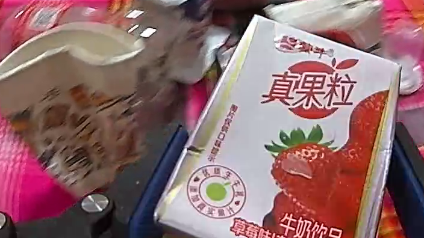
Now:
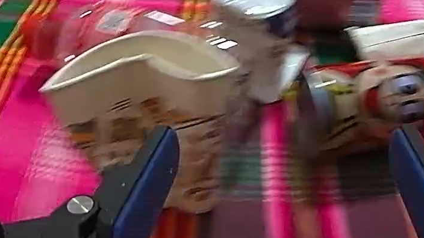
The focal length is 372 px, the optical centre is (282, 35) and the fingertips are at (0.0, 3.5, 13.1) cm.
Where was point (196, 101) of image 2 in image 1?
[110, 84]
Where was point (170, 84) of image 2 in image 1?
[88, 71]
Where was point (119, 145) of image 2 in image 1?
[52, 131]
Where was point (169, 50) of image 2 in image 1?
[88, 40]
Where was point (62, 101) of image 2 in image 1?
out of view
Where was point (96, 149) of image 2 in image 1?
[33, 137]
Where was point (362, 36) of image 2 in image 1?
[279, 13]
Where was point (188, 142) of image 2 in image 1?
[109, 122]
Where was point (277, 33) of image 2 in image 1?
[194, 17]
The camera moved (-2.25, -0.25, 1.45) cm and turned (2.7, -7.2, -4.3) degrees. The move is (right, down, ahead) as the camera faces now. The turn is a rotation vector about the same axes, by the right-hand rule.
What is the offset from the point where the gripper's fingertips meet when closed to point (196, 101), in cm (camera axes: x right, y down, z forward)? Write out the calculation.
Same point in image 1: (110, 84)
Lens distortion: too large to triangulate
Depth by eye ≈ 13.8 cm
Right of the camera = (x - centre x) * depth / focal length = (196 - 282) * 13.8 / 372 = -3.2 cm
Down from the camera = (y - centre y) * depth / focal length = (101 - 35) * 13.8 / 372 = 2.4 cm
From the fingertips = (right, down, depth) - fingertips = (-3.2, 2.4, 13.8) - (0.0, 3.5, 13.1) = (-3.2, -1.1, 0.7) cm
Would closing now pinch that exact spot? maybe
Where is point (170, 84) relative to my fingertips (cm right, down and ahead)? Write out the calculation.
Same point in image 1: (88, 71)
Lens distortion: too large to triangulate
Depth by eye ≈ 13.8 cm
Right of the camera ≈ -4.3 cm
Down from the camera ≈ 1.9 cm
From the fingertips = (right, down, depth) - fingertips = (-4.3, 1.9, 13.8) - (0.0, 3.5, 13.1) = (-4.3, -1.6, 0.7) cm
Would closing now pinch that exact spot? maybe
